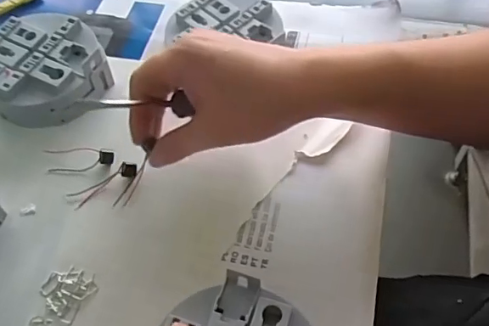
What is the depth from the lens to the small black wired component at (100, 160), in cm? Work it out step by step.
Edge pixels: (48, 169), (113, 163)
Real span across the view ≈ 5.1 cm
Span in pixels = √((113 - 48)² + (169 - 163)²) = 65 px
Focal length ≈ 510 px
Distance = focal length × real span / span in pixels = 510 × 5.1 / 65 = 40.0 cm
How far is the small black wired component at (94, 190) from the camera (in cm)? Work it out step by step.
Edge pixels: (69, 203), (136, 164)
Real span across the view ≈ 5.8 cm
Span in pixels = √((136 - 69)² + (203 - 164)²) = 78 px
Distance = focal length × real span / span in pixels = 510 × 5.8 / 78 = 37.9 cm
